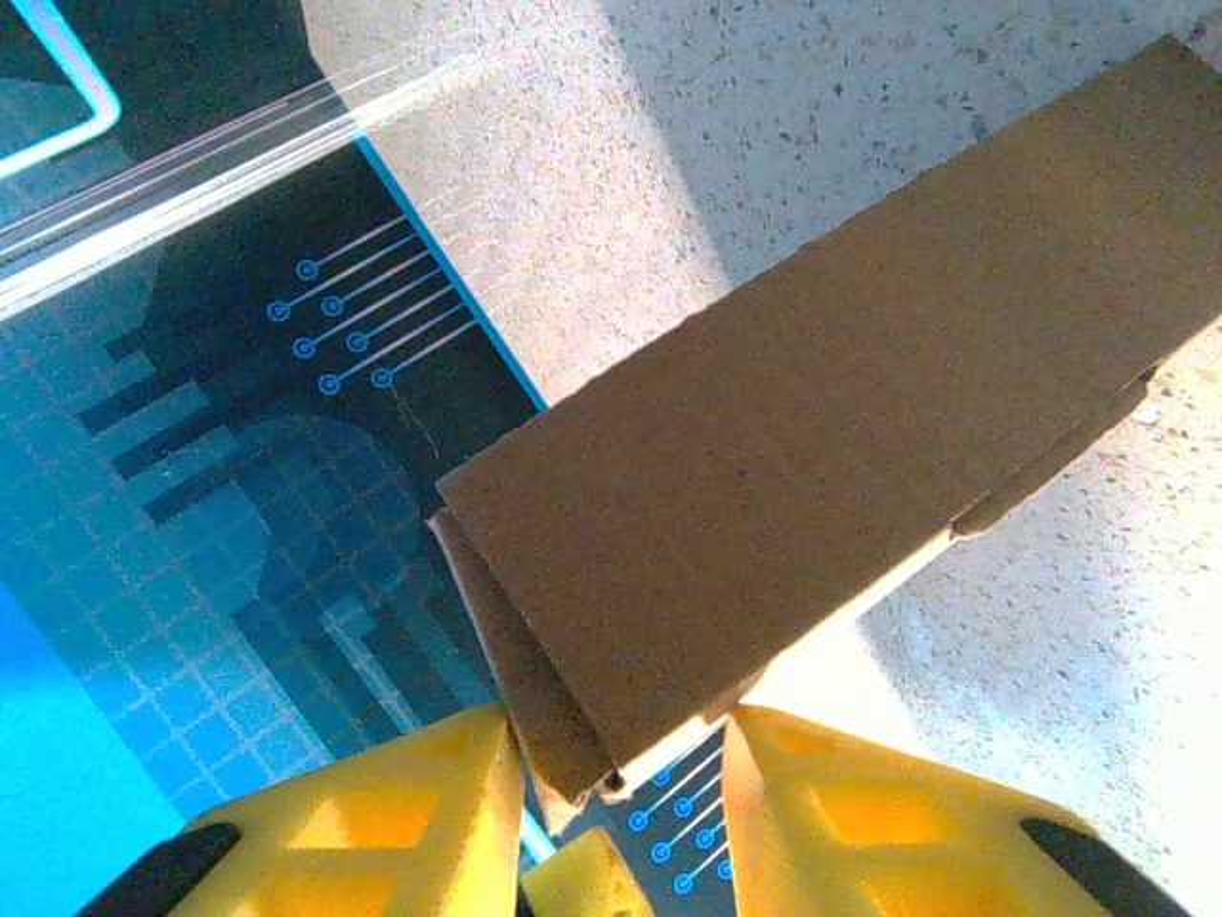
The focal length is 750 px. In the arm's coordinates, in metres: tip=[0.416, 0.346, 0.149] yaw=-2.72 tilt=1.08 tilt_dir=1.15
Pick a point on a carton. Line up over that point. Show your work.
Carton: pixel (841, 440)
Spot straight below the gripper: right of the picture
Offset right in the picture ≈ -0.011 m
Offset up in the picture ≈ 0.019 m
Picture right, in the arm's axes = (cos(yaw), sin(yaw)) = (cos(-2.72), sin(-2.72)) = (-0.912, -0.409)
Picture up, in the arm's axes = (-sin(yaw), cos(yaw)) = (0.409, -0.912)
Move = offset right * picture right + offset up * picture up = -0.011 * (-0.912, -0.409) + 0.019 * (0.409, -0.912) = (0.018, -0.013) m
New position = tip + move = (0.416, 0.346) + (0.018, -0.013) = (0.434, 0.333) m
Length of the move = sqrt(0.018^2 + (-0.013)^2) = 0.022 m
Lined up already (within 0.02 m)? 0.022 >= 0.02, so no
